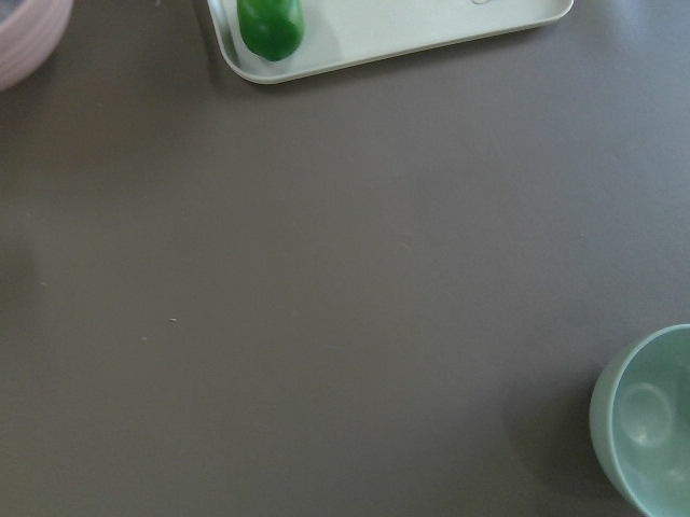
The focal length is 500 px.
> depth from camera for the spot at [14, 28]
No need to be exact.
0.29 meters.
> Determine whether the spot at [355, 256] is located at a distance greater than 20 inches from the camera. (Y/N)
N.
